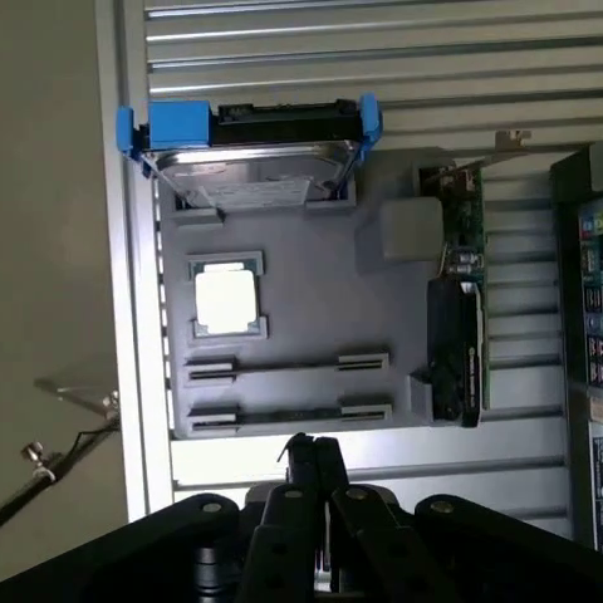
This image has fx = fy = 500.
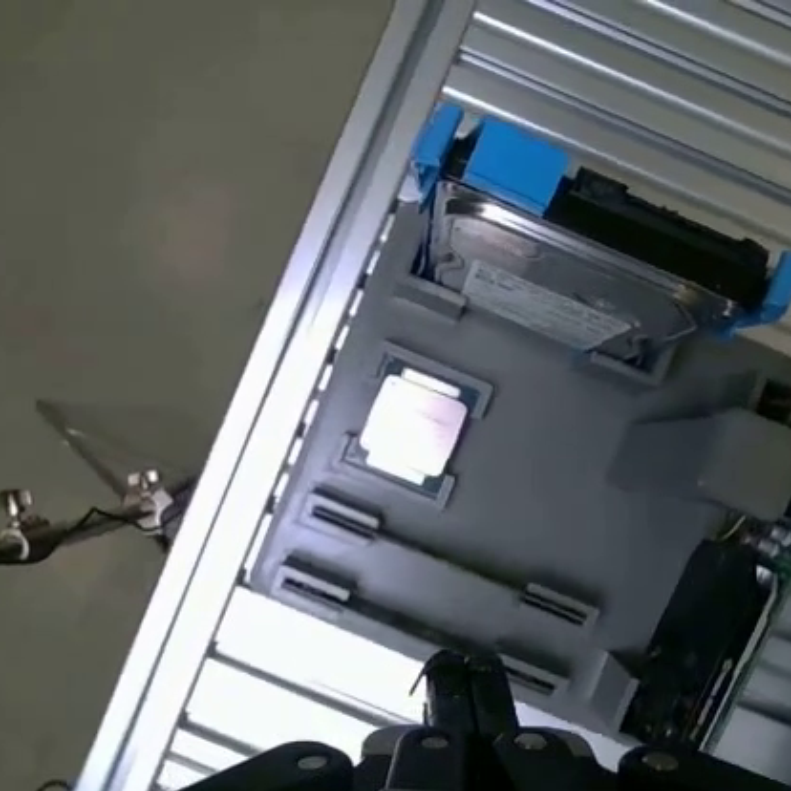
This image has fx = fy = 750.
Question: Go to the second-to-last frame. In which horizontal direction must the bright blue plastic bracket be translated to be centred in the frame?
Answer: right

